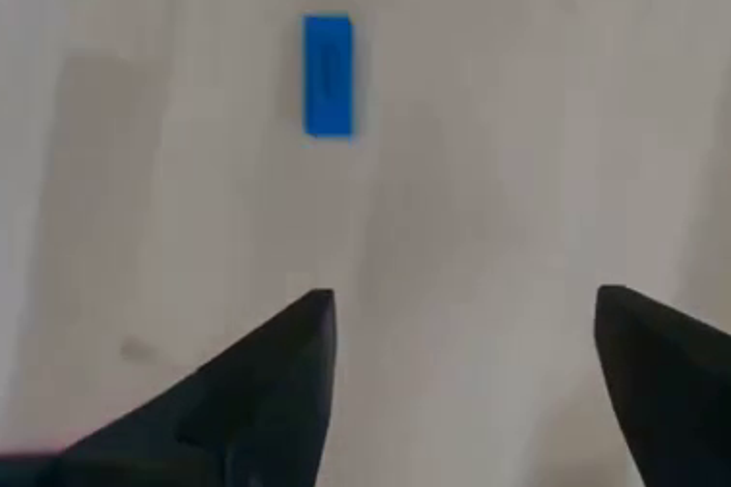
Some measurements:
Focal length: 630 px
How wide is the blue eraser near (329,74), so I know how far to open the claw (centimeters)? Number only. 2.2
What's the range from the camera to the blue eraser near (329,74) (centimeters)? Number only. 26.0
